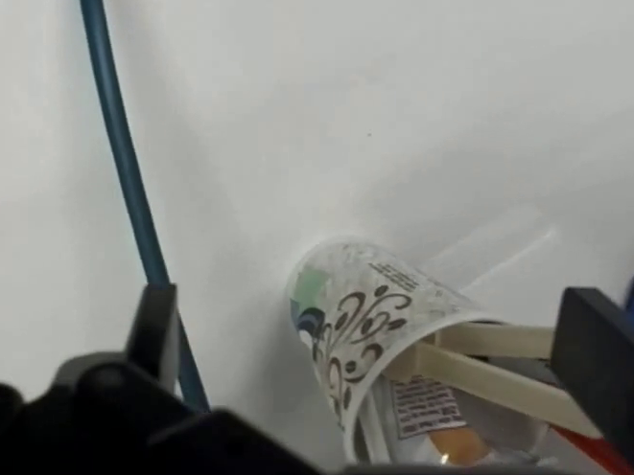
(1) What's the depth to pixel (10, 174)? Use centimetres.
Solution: ~28.9 cm
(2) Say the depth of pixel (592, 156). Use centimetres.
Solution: ~39.6 cm
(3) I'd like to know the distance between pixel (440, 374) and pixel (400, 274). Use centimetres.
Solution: ~5.7 cm
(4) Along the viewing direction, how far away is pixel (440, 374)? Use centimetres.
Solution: ~26.4 cm
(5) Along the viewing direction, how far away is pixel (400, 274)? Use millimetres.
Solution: ~308 mm
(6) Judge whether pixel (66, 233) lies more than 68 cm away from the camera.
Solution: No
